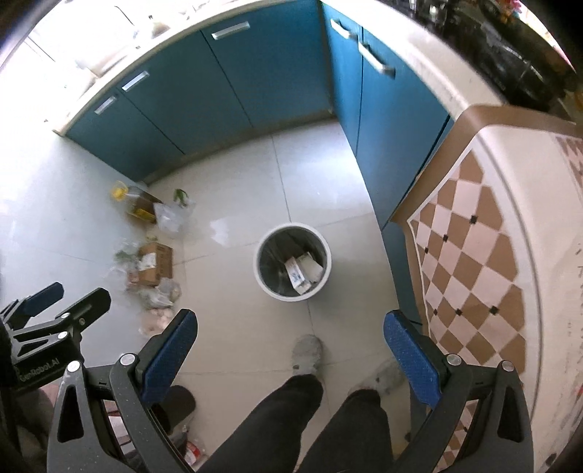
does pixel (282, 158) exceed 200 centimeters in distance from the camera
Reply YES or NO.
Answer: NO
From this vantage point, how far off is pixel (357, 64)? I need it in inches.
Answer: It's roughly 17 inches from the lens.
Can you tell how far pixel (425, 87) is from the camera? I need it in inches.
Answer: Estimated at 9 inches.
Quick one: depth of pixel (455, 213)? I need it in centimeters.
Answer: Roughly 24 centimeters.
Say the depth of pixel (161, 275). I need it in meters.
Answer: That's 0.94 meters.
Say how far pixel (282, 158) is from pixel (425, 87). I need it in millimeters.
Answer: Around 864 millimeters.
